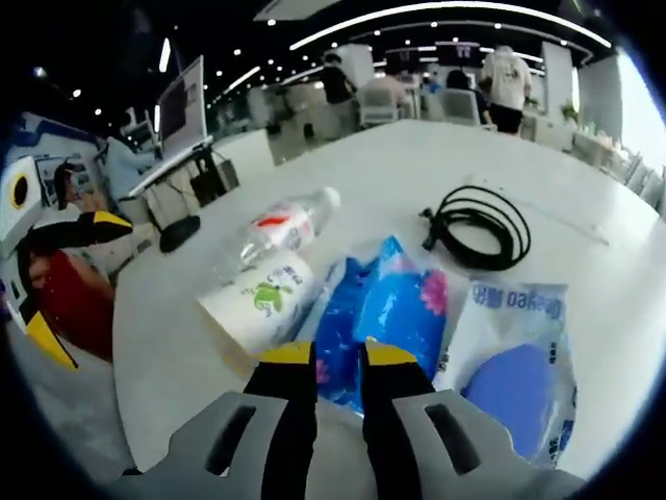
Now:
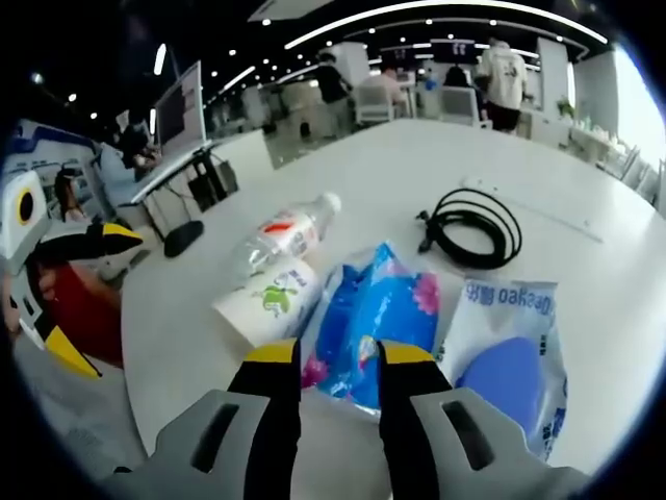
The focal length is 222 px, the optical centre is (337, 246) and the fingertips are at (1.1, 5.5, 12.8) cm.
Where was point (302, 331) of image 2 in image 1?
[296, 331]
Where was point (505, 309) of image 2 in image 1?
[513, 313]
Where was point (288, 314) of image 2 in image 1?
[281, 313]
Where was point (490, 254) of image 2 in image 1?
[497, 255]
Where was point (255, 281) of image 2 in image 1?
[246, 277]
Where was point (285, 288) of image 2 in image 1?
[279, 285]
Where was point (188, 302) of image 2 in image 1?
[180, 298]
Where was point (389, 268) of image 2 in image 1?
[397, 263]
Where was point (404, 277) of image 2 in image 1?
[411, 274]
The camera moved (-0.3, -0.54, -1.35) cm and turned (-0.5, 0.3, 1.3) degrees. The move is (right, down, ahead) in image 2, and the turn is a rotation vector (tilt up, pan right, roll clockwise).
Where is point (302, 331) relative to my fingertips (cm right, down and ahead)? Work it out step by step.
Same point in image 1: (296, 331)
Lens distortion: small
With the camera's turn undone = (296, 331) rotated by (0.5, -0.3, -1.3) degrees = (297, 330)
Disparity in x = 297 - 302 = -5 px, too small to triangulate
Depth by eye ~ 16.6 cm
Right of the camera ~ -2.8 cm
Down from the camera ~ 6.8 cm
Offset = (right, down, depth) - fingertips = (-2.8, 6.8, 16.6) - (1.1, 5.5, 12.8) = (-3.9, 1.3, 3.8) cm
Between the fingers? no
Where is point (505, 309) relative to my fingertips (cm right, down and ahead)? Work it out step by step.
Same point in image 1: (513, 313)
Lens distortion: too large to triangulate
Depth by eye ~ 13.8 cm
Right of the camera ~ 13.9 cm
Down from the camera ~ 5.2 cm
Offset = (right, down, depth) - fingertips = (13.9, 5.2, 13.8) - (1.1, 5.5, 12.8) = (12.8, -0.3, 1.0) cm
Between the fingers? no
